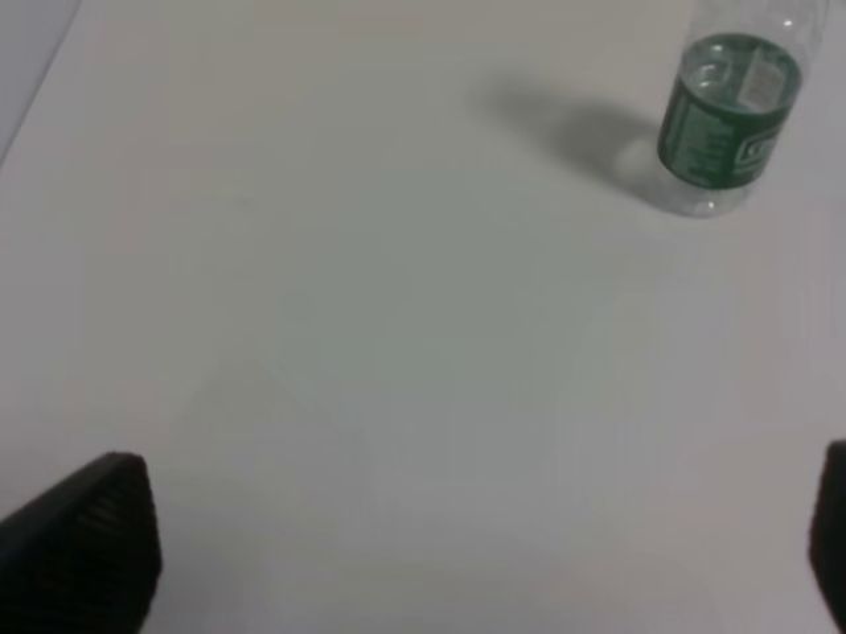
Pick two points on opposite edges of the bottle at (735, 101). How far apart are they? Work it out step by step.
True size ≈ 5.4 cm
Edge pixels: (676, 85), (787, 116)
Size in pixels = √((787 - 676)² + (116 - 85)²) = 115 px
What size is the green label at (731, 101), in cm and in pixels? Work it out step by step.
True size ≈ 7.9 cm
Edge pixels: (703, 186), (753, 37)
Size in pixels = √((753 - 703)² + (186 - 37)²) = 157 px
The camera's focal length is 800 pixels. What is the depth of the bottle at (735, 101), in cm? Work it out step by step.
Depth = focal length × true size / size in pixels = 800 × 5.4 / 115 = 37.6 cm
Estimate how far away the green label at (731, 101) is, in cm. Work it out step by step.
Depth = focal length × true size / size in pixels = 800 × 7.9 / 157 = 40.3 cm
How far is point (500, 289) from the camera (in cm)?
42.3
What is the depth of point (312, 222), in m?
0.455
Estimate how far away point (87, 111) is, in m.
0.517
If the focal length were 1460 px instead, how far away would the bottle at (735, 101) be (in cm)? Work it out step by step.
Depth = focal length × true size / size in pixels = 1460 × 5.4 / 115 = 68.6 cm
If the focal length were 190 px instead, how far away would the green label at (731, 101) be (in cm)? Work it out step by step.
Depth = focal length × true size / size in pixels = 190 × 7.9 / 157 = 9.6 cm
